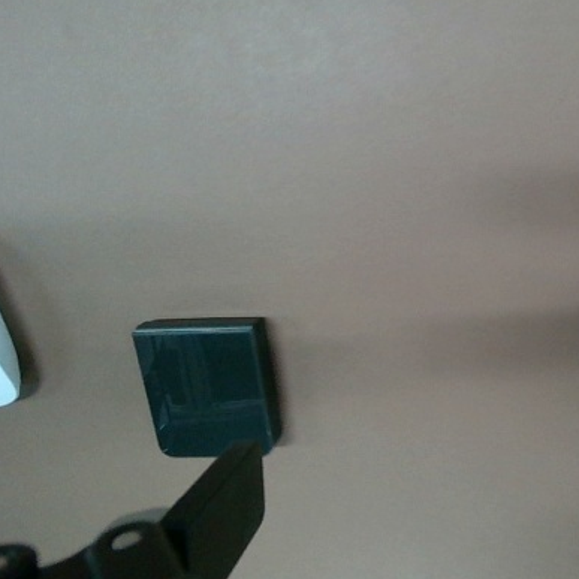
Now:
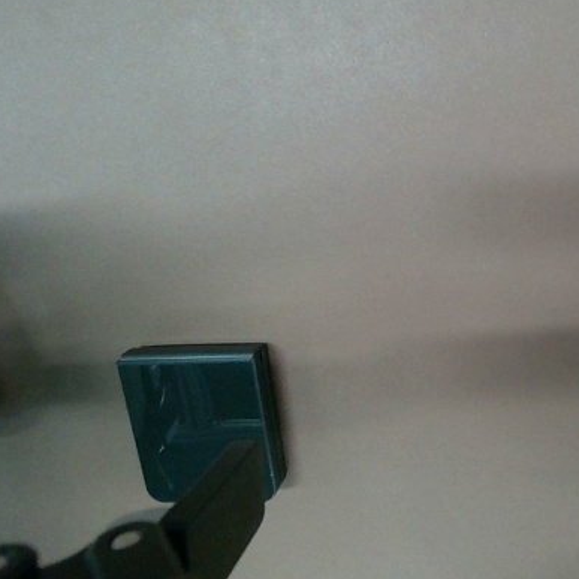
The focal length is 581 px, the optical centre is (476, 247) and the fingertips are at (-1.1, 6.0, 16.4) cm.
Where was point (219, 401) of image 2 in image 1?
[220, 371]
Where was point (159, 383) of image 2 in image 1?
[168, 353]
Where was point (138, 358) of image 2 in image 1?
[149, 330]
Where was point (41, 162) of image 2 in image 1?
[63, 157]
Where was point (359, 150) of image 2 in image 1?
[351, 147]
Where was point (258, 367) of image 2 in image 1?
[256, 339]
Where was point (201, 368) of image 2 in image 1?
[204, 340]
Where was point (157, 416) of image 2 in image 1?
[166, 383]
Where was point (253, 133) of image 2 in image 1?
[251, 133]
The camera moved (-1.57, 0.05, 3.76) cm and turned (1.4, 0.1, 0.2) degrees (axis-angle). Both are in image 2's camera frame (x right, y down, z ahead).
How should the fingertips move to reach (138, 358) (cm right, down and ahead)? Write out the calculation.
Same point in image 1: (149, 330)
Lens distortion: small
With the camera's turn undone = (149, 330) rotated by (-1.4, -0.1, -0.2) degrees = (147, 346)
Shift in y = 346 - 358 = -12 px
Pixels from centre = 346 - 247 = 99 px
Depth = (focal length · move down - pixels from centre · move ahead) / shift = (581 · 0.05 - 99 · 3.76) / (-12) = (29.05 - 372.24) / (-12) = -343.19 / (-12) = 28.6 cm
Right of the camera ≈ -16.8 cm
Down from the camera ≈ 5.5 cm
From the fingertips = (right, down, depth) - fingertips = (-16.8, 5.5, 28.6) - (-1.1, 6.0, 16.4) = (-15.7, -0.5, 12.2) cm
Between the fingers? no
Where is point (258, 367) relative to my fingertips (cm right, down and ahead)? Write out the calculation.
Same point in image 1: (256, 339)
Lens distortion: small
With the camera's turn undone = (256, 339) rotated by (-1.4, -0.1, -0.2) degrees = (254, 354)
Shift in y = 354 - 367 = -13 px
Pixels from centre = 354 - 247 = 107 px
Depth = (focal length · move down - pixels from centre · move ahead) / shift = (581 · 0.05 - 107 · 3.76) / (-13) = (29.05 - 402.32) / (-13) = -373.27 / (-13) = 28.7 cm
Right of the camera = (x - centre x) · depth / focal length = (258 - 476) · 28.7 / 581 = -10.8 cm
Down from the camera = (y - centre y) · depth / focal length = (367 - 247) · 28.7 / 581 = 5.9 cm
From the fingertips = (right, down, depth) - fingertips = (-10.8, 5.9, 28.7) - (-1.1, 6.0, 16.4) = (-9.7, -0.1, 12.3) cm
Between the fingers? no
